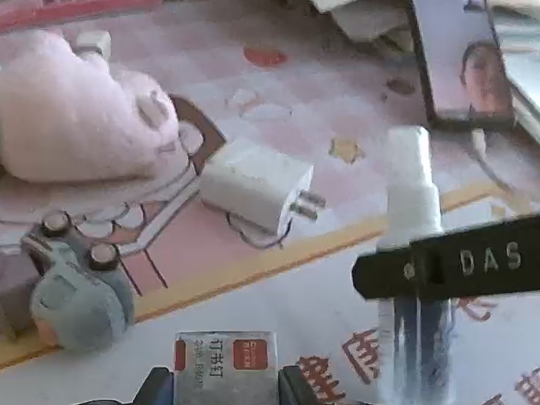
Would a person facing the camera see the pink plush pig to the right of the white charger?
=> Yes
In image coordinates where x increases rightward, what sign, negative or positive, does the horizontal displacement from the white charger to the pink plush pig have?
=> Negative
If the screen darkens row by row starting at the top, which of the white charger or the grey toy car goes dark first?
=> The white charger
